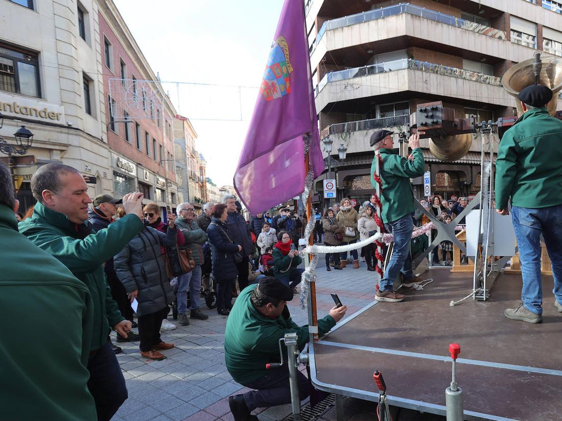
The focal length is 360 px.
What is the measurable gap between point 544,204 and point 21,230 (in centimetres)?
402

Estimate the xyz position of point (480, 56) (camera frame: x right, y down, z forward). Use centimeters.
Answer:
(1313, -1015, 2418)

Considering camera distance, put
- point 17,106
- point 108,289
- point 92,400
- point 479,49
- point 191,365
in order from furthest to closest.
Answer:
1. point 479,49
2. point 17,106
3. point 191,365
4. point 108,289
5. point 92,400

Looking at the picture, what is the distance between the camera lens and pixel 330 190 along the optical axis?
15.3 metres

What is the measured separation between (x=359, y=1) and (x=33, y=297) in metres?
26.3

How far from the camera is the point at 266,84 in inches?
109

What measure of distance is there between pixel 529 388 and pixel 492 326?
115cm

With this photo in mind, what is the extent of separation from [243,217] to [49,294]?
611 centimetres

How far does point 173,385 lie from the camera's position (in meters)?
3.48

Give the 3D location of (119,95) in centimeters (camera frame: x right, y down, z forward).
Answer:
(-814, -581, 1817)

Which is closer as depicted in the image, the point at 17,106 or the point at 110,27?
the point at 17,106

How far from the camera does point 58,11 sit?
12853 mm

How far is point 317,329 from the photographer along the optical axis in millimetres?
3048

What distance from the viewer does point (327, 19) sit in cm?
2465

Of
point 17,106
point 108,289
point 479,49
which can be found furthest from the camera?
point 479,49

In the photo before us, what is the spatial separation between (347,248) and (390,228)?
1.74 meters

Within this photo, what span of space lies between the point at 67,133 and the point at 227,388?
12.8 m

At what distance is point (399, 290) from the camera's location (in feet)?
16.1

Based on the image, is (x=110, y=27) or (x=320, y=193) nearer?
(x=110, y=27)

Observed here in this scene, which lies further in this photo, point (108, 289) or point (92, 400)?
point (108, 289)

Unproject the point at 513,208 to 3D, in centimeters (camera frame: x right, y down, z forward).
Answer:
(222, -2, 352)

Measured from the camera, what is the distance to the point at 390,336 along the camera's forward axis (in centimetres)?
326

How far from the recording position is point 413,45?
881 inches
